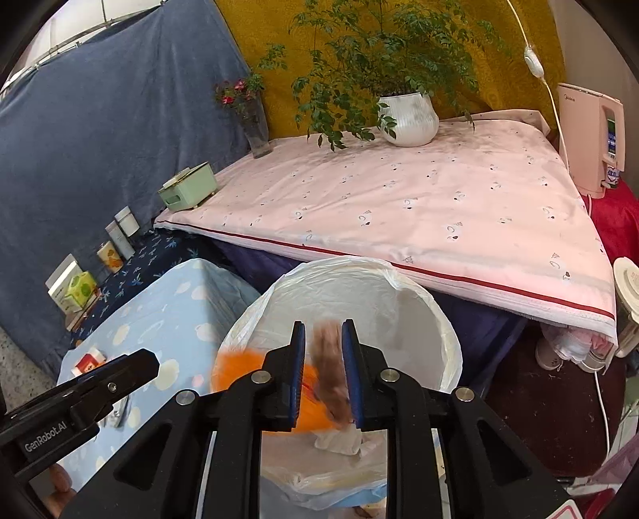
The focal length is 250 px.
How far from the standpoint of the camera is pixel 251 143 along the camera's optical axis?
1030 mm

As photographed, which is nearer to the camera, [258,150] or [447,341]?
[447,341]

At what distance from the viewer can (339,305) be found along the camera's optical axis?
337 millimetres

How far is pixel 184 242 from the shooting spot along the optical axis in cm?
80.1

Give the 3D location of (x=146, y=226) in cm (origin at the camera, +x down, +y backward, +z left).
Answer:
(-20.2, -95.1, 83.4)

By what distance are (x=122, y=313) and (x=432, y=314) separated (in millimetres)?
641

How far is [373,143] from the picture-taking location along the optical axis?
2.103 feet

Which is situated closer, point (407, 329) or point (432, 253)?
point (432, 253)

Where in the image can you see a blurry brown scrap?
(328,367)

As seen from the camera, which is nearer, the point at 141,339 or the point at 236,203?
the point at 141,339

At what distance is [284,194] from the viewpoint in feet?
1.709

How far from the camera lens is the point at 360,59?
399mm

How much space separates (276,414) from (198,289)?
0.413 meters

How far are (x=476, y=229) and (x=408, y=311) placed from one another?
12.9cm

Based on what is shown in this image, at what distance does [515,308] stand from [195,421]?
25.6 cm

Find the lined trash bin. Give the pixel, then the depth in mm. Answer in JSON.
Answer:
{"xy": [403, 319], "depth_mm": 281}

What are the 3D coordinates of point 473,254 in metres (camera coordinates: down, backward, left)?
(-0.014, -0.221, -0.157)

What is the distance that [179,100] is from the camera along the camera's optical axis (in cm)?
81.9

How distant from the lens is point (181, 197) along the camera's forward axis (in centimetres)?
67.2
